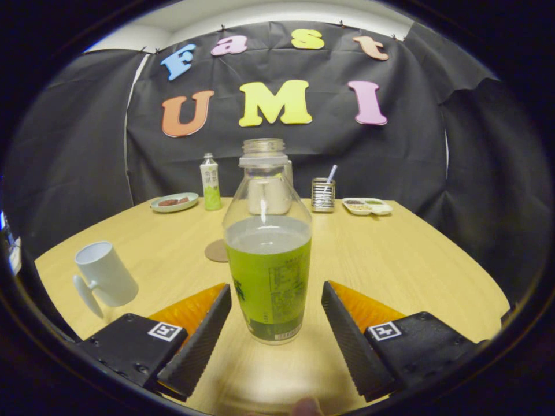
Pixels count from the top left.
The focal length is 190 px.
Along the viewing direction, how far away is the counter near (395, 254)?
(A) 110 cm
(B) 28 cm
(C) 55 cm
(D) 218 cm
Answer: B
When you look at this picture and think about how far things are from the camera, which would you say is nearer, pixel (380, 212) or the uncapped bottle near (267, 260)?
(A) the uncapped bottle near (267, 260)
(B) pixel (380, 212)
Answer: A
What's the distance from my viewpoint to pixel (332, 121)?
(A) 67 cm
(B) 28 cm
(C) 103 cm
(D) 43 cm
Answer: A
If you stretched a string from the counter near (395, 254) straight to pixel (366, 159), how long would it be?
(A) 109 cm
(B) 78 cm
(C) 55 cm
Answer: C
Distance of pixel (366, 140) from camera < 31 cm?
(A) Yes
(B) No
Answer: B
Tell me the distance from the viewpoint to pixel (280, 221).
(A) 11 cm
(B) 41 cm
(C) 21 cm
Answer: A
